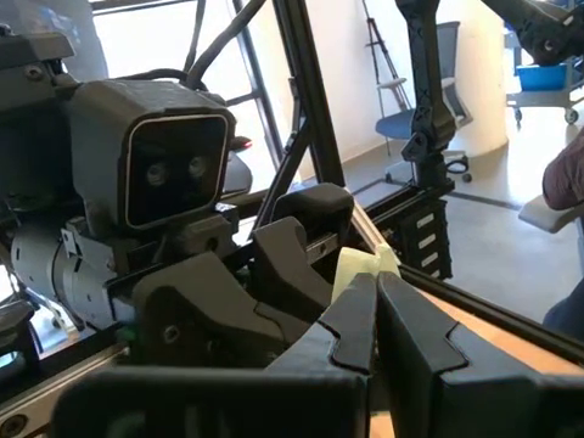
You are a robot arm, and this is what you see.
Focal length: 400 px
Operator: pixel x=466, y=117 or pixel x=146, y=229 nearer to camera
Robot: Pixel x=146, y=229.
Operator: Depth of pixel x=132, y=150 from the viewer?
Robot: Roughly 0.142 metres.
Operator: Taking depth into account, what's the distance between pixel x=466, y=117 and pixel x=23, y=186?
Robot: Roughly 3.432 metres.
Operator: Estimate depth: pixel x=254, y=80.
Robot: Roughly 3.454 metres.
Operator: Depth comparison between pixel x=288, y=27 and pixel x=351, y=187: which is farther?
Robot: Pixel x=351, y=187.
Operator: What depth does the camera see pixel x=23, y=186 at?
Robot: Roughly 0.181 metres.
